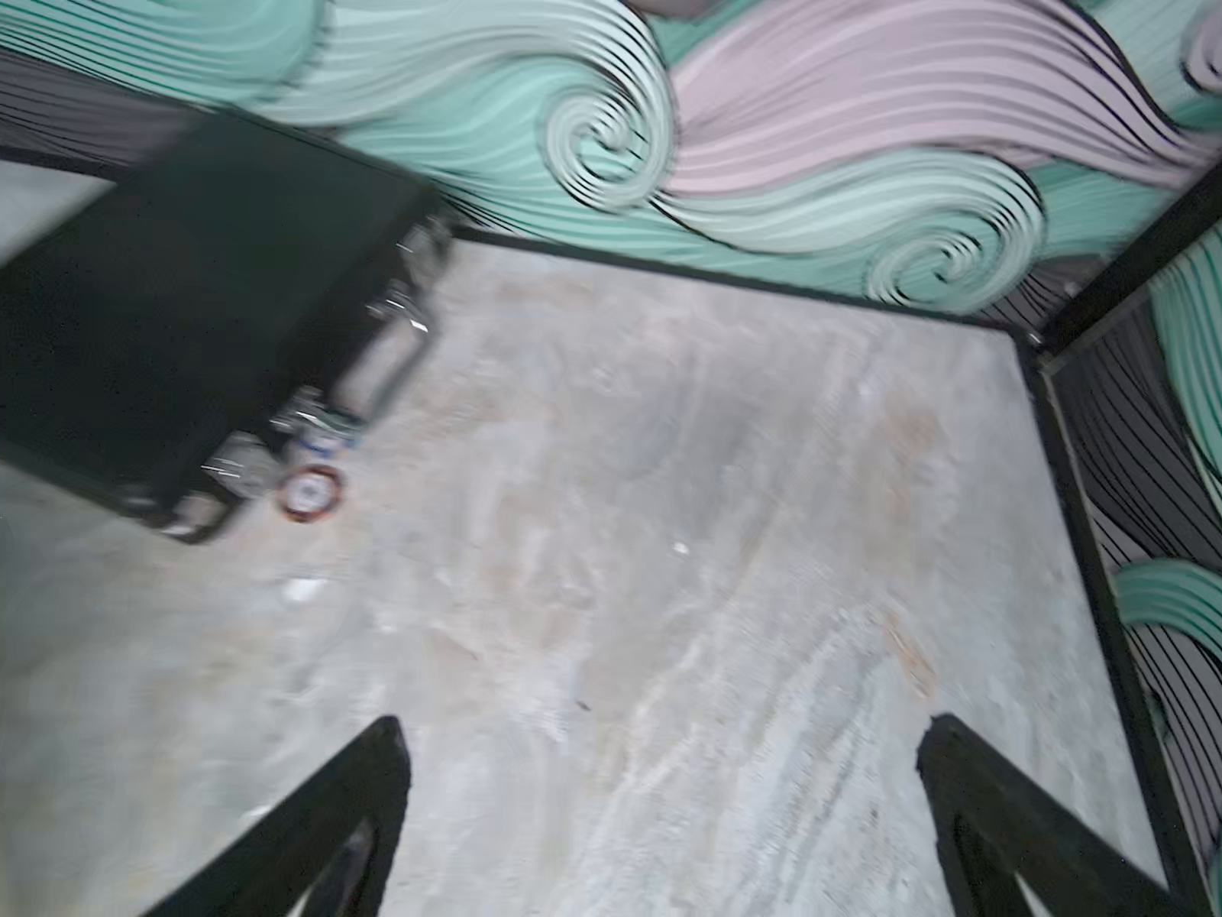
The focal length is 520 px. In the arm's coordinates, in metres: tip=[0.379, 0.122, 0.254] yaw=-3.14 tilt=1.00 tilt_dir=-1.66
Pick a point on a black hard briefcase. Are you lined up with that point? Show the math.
Black hard briefcase: at (147, 319)
Going straight down, the gripper lands at: (593, 770)
Offset right in the image ~ -0.305 m
Offset up in the image ~ 0.228 m
Image right, in the arm's axes = (cos(yaw), sin(yaw)) = (cos(-3.14), sin(-3.14)) = (-1.000, -0.002)
Image up, in the arm's axes = (-sin(yaw), cos(yaw)) = (0.002, -1.000)
Move = offset right * image right + offset up * image up = -0.305 * (-1.000, -0.002) + 0.228 * (0.002, -1.000) = (0.305, -0.227) m
Goal = tip + move = (0.379, 0.122) + (0.305, -0.227) = (0.684, -0.105) m
Length of the move = sqrt(0.305**2 + (-0.227)**2) = 0.380 m
Lined up (within 0.02 m)? 0.380 >= 0.02, so no
